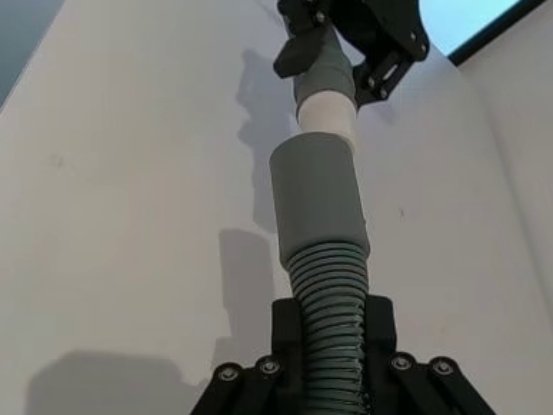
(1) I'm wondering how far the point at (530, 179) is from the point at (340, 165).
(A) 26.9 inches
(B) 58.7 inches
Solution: A
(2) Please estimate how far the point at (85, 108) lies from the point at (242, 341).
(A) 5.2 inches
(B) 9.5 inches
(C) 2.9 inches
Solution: A
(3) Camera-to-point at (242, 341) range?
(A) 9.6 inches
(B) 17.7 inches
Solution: A
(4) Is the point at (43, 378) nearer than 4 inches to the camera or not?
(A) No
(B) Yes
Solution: A
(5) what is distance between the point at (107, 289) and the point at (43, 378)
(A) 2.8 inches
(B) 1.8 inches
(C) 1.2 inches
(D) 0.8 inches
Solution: B
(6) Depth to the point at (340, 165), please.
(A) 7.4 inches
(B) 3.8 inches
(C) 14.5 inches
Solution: A
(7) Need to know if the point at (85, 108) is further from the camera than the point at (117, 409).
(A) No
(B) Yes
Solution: B
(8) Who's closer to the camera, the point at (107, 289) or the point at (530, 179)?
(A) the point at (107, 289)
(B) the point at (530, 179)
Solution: A
